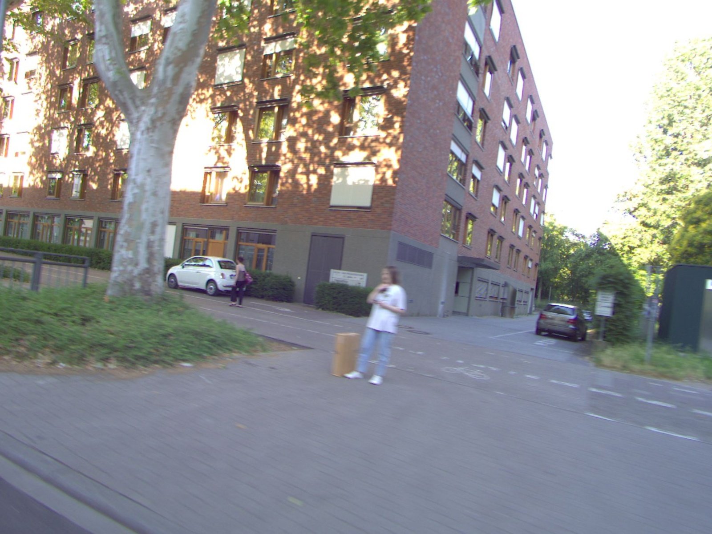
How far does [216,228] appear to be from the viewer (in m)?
22.5

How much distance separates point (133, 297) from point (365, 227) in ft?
39.2

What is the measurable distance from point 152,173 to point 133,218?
2.63ft

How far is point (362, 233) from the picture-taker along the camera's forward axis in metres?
18.2

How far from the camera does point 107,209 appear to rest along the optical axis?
27.2 metres

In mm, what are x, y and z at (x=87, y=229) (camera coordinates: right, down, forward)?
(-17841, -2412, 28459)

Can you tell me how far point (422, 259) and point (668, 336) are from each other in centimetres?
970

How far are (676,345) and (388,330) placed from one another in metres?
13.4

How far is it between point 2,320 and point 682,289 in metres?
17.9

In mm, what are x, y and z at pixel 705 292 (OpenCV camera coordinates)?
(11235, 789, 14662)

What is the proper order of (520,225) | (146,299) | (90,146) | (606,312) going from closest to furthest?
(146,299), (606,312), (90,146), (520,225)

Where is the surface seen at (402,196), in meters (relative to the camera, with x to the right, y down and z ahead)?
(1.89, -2.80, 18.24)

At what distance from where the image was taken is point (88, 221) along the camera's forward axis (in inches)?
1147

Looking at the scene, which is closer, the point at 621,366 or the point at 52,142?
the point at 621,366

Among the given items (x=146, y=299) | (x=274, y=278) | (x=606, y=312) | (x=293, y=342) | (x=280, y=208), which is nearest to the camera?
(x=146, y=299)

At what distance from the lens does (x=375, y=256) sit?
1780 centimetres

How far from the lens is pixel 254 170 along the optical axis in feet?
69.9

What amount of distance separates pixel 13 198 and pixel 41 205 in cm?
453

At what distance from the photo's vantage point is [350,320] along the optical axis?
14738 millimetres

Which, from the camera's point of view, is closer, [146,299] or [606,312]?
[146,299]

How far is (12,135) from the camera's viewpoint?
113 feet

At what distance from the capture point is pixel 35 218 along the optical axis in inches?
1260

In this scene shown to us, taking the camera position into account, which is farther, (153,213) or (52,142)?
(52,142)
